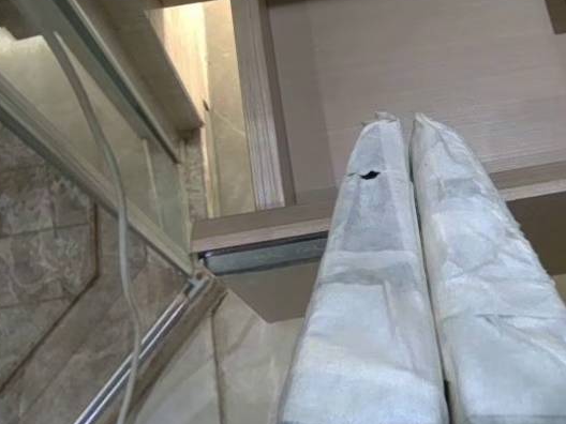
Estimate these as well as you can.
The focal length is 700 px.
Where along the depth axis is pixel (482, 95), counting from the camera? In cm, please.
51.0 centimeters
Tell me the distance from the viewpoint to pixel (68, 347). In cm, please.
69.5 centimeters
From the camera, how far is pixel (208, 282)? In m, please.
0.683 meters
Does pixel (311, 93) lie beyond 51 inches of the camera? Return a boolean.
false
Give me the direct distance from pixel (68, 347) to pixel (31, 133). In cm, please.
38.0 centimeters
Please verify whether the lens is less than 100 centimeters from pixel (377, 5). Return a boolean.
true
